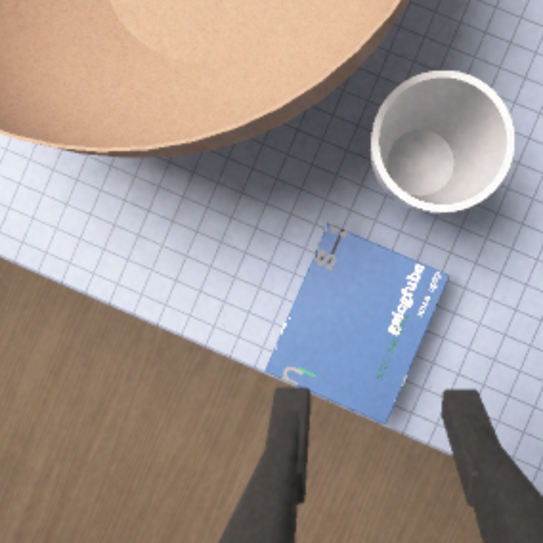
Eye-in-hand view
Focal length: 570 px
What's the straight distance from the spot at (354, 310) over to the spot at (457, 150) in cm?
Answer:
10
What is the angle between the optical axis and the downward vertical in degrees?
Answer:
9
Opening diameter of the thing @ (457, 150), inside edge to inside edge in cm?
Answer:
5
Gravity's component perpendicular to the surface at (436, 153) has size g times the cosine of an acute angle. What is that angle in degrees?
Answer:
0
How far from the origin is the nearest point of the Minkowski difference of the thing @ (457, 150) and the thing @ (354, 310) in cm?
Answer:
2
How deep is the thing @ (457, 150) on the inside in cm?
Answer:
7
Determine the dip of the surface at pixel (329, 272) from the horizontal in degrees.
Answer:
0
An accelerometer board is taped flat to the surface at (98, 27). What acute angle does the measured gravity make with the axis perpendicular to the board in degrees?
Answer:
38
